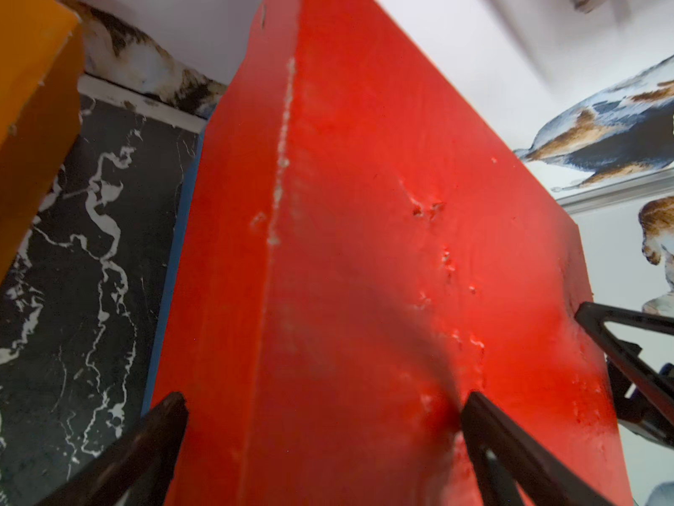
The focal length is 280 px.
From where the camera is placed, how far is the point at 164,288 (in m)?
0.245

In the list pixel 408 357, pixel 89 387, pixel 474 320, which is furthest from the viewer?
pixel 89 387

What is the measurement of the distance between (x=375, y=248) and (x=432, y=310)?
1.27 inches

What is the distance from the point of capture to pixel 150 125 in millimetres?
263

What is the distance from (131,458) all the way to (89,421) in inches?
7.98

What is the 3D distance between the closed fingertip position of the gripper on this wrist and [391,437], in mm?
23

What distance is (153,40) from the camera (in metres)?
0.245

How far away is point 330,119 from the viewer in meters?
0.087

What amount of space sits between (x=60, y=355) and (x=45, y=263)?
0.064 m

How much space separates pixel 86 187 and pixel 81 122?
0.178 feet

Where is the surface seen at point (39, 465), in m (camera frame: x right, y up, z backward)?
(-0.199, -0.134, -0.184)

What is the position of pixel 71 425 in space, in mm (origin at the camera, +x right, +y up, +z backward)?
(-190, -115, -196)

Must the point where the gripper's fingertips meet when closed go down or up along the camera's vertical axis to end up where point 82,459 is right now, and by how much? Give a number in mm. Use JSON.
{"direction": "down", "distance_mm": 90}

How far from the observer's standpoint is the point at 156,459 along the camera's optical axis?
8.0 cm

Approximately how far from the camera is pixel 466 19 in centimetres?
24.5

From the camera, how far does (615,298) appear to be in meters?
0.581

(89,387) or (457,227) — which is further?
(89,387)

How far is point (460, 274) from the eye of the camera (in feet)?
0.388

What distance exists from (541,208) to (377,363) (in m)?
0.185

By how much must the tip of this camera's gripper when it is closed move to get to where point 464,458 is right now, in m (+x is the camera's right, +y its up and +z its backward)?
(0.046, -0.016, -0.001)

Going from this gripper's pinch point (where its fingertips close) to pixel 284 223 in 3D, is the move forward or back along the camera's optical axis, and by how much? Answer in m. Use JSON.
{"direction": "back", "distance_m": 0.023}

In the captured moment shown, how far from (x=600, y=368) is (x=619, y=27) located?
0.288m

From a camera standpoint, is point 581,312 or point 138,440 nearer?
point 138,440

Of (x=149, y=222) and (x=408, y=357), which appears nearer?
(x=408, y=357)

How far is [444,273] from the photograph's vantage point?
111mm

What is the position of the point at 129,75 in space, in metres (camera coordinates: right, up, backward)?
(-0.202, 0.162, -0.264)

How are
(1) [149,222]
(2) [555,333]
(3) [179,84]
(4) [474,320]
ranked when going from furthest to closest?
(3) [179,84] > (1) [149,222] > (2) [555,333] > (4) [474,320]
